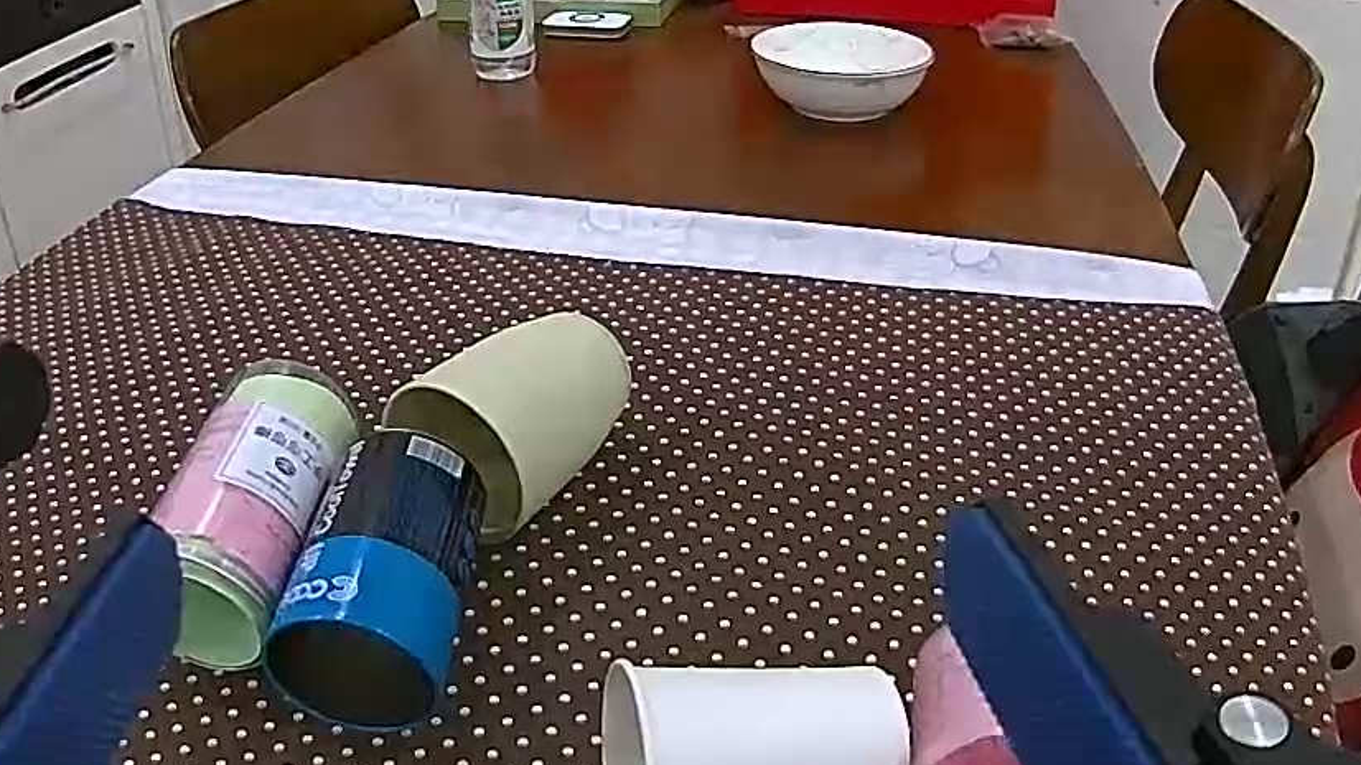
> Not the length, the width: how wide is the blue-black can @ (x=358, y=643), in cm?
6.0 cm.
> From the camera, how far is the beige cup @ (x=533, y=398), in cm?
41.8 cm.
